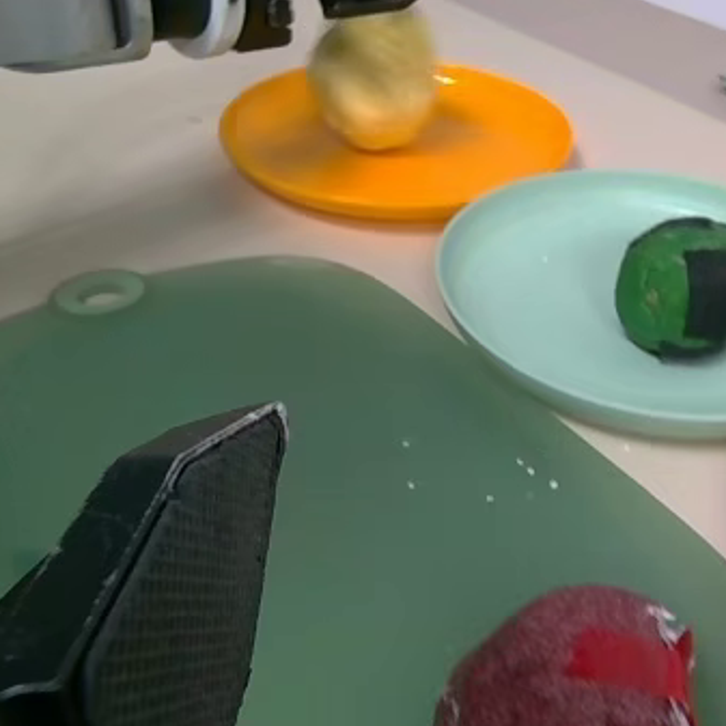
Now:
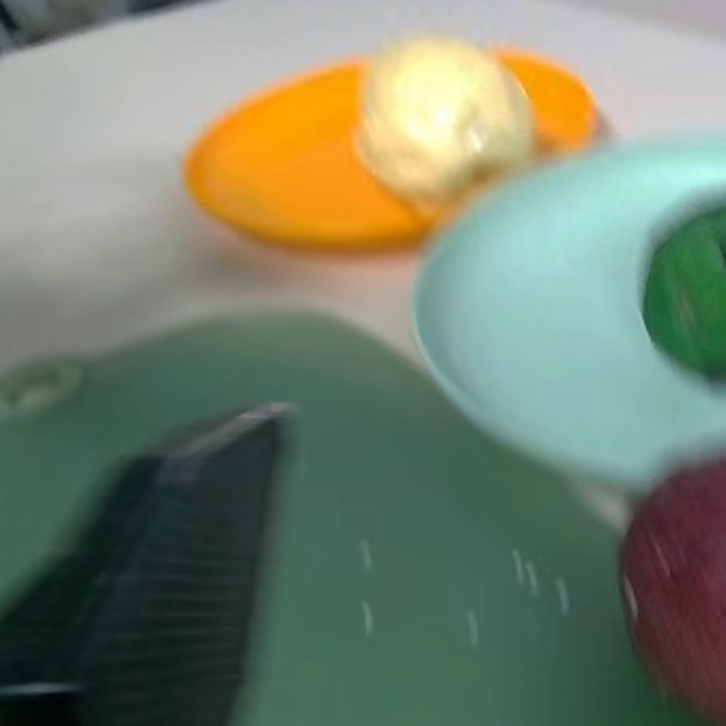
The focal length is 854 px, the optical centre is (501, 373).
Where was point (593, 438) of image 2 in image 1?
[573, 384]
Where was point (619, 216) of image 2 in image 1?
[590, 226]
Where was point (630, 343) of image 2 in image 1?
[597, 319]
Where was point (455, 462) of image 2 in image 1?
[467, 389]
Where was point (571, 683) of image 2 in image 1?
[560, 540]
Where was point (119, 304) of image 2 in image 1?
[162, 234]
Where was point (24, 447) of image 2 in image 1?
[100, 336]
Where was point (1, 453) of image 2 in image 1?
[79, 339]
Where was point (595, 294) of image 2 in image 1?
[571, 282]
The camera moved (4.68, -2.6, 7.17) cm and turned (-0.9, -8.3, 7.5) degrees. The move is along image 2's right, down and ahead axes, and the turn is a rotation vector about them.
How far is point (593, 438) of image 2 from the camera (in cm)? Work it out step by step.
Same point in image 1: (573, 384)
Lens distortion: small
Without the rotation = (573, 384) rotated by (0.9, 8.3, -7.5) degrees = (700, 353)
Shift in x = 700 - 593 = 107 px
Pixels from centre = 700 - 501 = 199 px
Depth = (focal length · move right - pixels from centre · move ahead) / shift = (854 · 4.68 - 199 · 7.17) / 107 = (3996.72 - 1426.83) / 107 = 2569.89 / 107 = 24.0 cm
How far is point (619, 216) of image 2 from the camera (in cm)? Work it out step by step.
Same point in image 1: (590, 226)
Lens distortion: small
Without the rotation = (590, 226) rotated by (0.9, 8.3, -7.5) degrees = (696, 189)
Shift in x = 696 - 619 = 77 px
Pixels from centre = 696 - 501 = 195 px
Depth = (focal length · move right - pixels from centre · move ahead) / shift = (854 · 4.68 - 195 · 7.17) / 77 = (3996.72 - 1398.15) / 77 = 2598.57 / 77 = 33.7 cm
